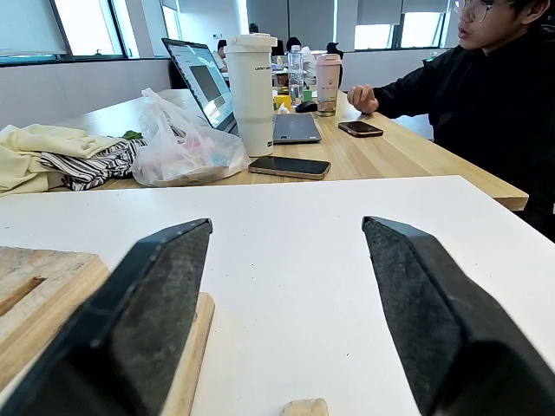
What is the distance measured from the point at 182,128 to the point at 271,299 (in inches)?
14.68

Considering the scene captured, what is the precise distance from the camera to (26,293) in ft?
0.639

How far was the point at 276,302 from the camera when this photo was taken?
21.4cm

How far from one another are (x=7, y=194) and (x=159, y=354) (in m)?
0.530

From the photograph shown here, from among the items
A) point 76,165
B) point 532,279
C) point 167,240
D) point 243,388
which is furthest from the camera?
point 76,165

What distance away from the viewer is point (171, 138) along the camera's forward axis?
0.442m

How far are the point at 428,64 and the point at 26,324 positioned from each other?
1101 millimetres

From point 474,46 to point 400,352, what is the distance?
3.045ft

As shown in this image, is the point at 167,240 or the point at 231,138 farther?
the point at 231,138

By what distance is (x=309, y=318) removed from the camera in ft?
0.658

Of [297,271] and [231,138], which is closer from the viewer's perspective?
[297,271]

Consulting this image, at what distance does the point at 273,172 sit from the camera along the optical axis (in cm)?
49.3

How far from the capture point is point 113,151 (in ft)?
1.646

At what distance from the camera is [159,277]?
65 millimetres

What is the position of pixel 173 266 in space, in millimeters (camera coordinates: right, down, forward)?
(-29, 13, 71)

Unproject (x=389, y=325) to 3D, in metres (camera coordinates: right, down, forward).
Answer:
(0.032, 0.033, 0.079)

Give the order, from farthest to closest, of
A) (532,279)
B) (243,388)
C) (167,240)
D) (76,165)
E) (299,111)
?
1. (299,111)
2. (76,165)
3. (532,279)
4. (243,388)
5. (167,240)

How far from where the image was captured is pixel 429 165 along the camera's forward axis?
1.699ft

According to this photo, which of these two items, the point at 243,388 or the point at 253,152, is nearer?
the point at 243,388

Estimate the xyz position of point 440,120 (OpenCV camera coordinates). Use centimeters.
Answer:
(47.5, -29.2, 79.2)

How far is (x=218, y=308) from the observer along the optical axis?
21.0 cm

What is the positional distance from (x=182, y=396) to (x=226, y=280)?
0.343 feet

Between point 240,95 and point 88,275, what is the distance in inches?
16.11
